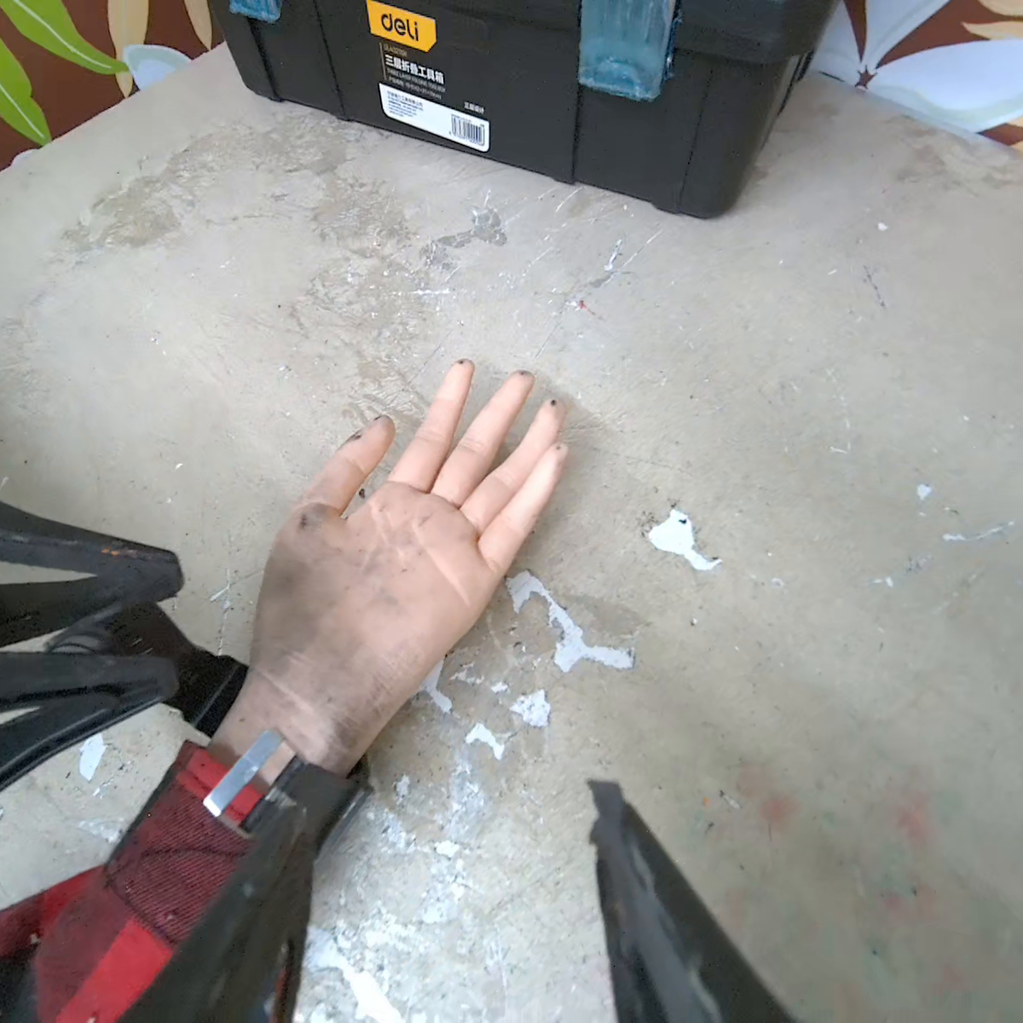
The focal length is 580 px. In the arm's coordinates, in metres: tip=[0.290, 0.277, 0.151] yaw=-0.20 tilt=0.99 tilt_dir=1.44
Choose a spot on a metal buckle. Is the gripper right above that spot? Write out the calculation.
Metal buckle: at (241, 776)
Going straight down, the gripper lands at: (489, 855)
Error right in the image: about -0.074 m
Error up in the image: about 0.019 m
Image right, in the arm's axes = (cos(yaw), sin(yaw)) = (cos(-0.20), sin(-0.20)) = (0.980, -0.199)
Image up, in the arm's axes = (-sin(yaw), cos(yaw)) = (0.199, 0.980)
Move = error right * image right + error up * image up = -0.074 * (0.980, -0.199) + 0.019 * (0.199, 0.980) = (-0.069, 0.033) m
Target = tip + move = (0.290, 0.277) + (-0.069, 0.033) = (0.221, 0.310) m
Distance to move = sqrt((-0.069)^2 + 0.033^2) = 0.076 m
Lined up (within 0.02 m)? 0.076 >= 0.02, so no
